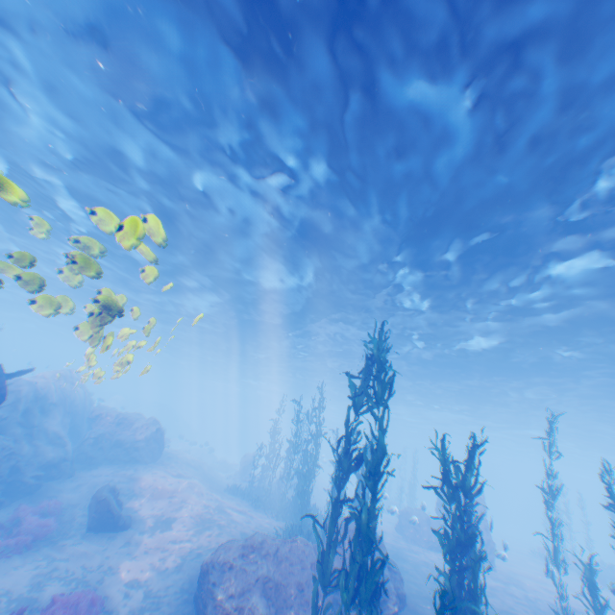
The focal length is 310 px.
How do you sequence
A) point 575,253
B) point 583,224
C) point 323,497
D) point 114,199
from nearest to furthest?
point 583,224, point 575,253, point 114,199, point 323,497

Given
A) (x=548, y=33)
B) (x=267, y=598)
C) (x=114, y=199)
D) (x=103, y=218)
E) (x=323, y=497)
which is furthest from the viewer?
(x=323, y=497)

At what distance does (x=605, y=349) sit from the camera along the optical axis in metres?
17.7

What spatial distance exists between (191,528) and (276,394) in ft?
150

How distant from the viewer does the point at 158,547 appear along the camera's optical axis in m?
12.3

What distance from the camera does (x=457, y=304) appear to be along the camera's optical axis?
16875mm

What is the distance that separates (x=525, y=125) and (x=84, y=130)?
1499 cm

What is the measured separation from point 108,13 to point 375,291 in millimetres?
14852

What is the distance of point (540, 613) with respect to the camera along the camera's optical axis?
41.3 feet

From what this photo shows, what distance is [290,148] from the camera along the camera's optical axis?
34.5 feet

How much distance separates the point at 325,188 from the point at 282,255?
211 inches

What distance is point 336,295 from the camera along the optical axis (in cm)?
1902

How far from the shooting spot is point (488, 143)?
895 cm

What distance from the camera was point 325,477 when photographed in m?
77.3

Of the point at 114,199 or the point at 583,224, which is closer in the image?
the point at 583,224

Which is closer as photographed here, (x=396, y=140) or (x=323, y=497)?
(x=396, y=140)

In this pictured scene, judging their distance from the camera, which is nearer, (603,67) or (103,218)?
(103,218)

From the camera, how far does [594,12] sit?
621 cm

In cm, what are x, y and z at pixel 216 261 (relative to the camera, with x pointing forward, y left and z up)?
(1856, 548, 276)

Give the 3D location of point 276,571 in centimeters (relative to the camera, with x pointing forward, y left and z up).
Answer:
(984, 100, -844)

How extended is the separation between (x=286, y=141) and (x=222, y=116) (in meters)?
2.20

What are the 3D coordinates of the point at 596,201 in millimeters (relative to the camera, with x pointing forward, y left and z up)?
(9797, -9200, 3383)

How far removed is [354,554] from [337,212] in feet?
36.7
